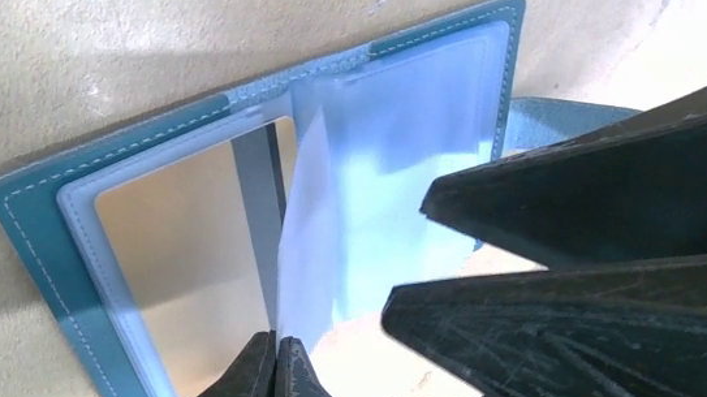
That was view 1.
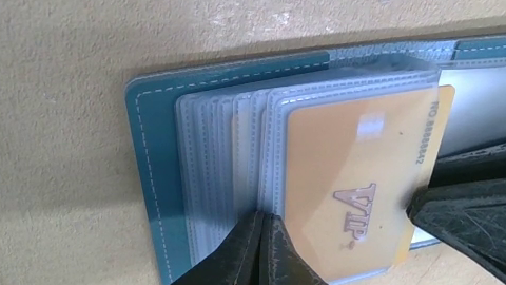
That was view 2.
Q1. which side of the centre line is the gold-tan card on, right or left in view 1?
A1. Left.

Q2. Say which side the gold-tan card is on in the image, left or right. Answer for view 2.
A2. Right.

